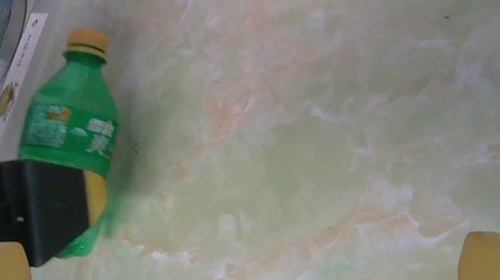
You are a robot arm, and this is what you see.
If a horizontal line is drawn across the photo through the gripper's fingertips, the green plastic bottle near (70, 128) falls above it.
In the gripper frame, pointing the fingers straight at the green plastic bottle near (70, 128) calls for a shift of 11.2 cm left and 7.3 cm down.
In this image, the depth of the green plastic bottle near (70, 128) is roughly 29.0 cm.
